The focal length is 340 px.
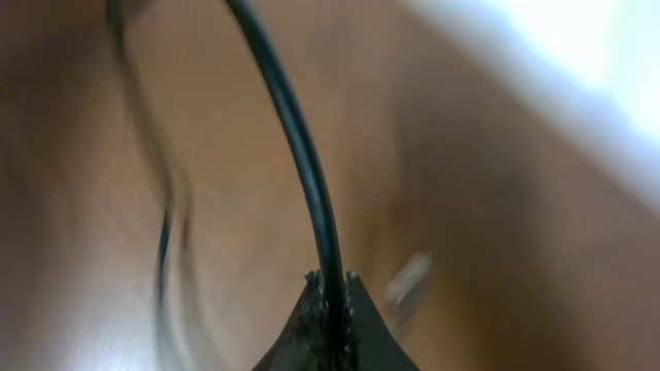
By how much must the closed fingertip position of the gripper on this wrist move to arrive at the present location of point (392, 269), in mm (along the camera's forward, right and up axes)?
(154, 49, -29)

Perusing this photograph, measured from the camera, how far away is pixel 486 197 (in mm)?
277

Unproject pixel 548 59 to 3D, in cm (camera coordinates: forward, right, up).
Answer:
(28.2, 18.8, 10.6)

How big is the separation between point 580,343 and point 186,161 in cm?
33.2

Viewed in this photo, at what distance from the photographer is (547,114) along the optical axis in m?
0.31

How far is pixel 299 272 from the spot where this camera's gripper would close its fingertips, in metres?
0.15

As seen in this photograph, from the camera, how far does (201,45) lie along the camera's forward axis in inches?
10.51

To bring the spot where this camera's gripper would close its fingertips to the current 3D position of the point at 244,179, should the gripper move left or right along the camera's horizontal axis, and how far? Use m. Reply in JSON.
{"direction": "left", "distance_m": 0.060}

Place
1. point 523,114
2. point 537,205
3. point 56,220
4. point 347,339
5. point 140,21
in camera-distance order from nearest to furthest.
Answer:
point 347,339 → point 56,220 → point 140,21 → point 537,205 → point 523,114

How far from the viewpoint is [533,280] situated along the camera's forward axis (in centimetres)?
26.6

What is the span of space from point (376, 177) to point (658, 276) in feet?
0.85

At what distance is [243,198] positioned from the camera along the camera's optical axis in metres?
0.24

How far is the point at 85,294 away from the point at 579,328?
359 millimetres

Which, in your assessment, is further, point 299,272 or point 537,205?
point 537,205

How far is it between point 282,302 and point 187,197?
9.9 cm

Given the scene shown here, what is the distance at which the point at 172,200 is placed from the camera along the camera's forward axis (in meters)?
0.23

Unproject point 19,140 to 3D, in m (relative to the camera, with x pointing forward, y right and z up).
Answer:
(0.226, -0.210, 0.030)

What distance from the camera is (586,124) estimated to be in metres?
0.30

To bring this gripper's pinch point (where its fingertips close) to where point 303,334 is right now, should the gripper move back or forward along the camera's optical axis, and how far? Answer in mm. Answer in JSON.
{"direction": "back", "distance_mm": 32}

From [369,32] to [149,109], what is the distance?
0.20 m

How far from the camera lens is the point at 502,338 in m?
0.25

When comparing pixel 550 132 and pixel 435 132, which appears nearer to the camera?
pixel 435 132

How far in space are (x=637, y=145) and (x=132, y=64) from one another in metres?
0.42

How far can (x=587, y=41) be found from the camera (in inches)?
9.96

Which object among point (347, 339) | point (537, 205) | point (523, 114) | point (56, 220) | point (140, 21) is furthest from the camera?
point (523, 114)

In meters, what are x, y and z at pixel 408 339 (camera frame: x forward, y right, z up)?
(0.238, 0.059, -0.111)

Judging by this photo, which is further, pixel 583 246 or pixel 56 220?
pixel 583 246
